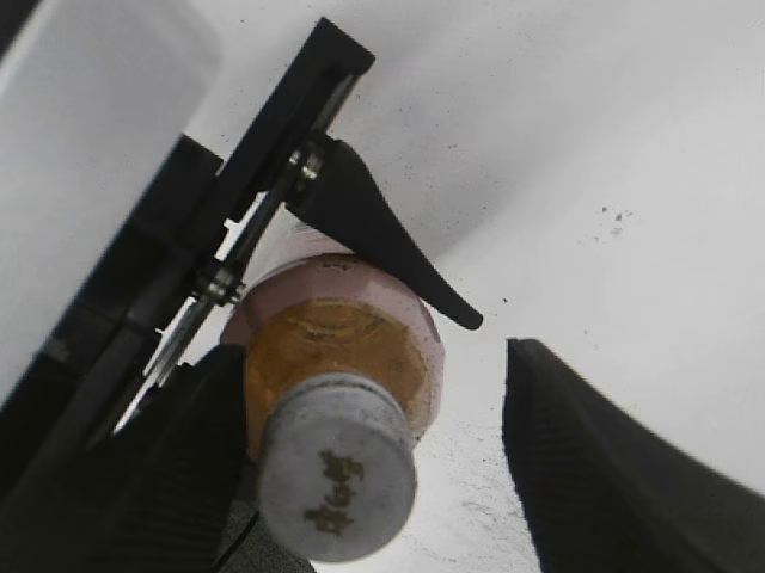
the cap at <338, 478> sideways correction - left by 0.7 cm
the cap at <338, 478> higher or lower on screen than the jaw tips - lower
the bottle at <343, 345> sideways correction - left by 0.8 cm
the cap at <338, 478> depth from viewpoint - 9.7 cm
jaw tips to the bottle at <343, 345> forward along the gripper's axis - 1.3 cm
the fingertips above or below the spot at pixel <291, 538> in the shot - above
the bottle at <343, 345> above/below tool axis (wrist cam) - up by 0.2 cm
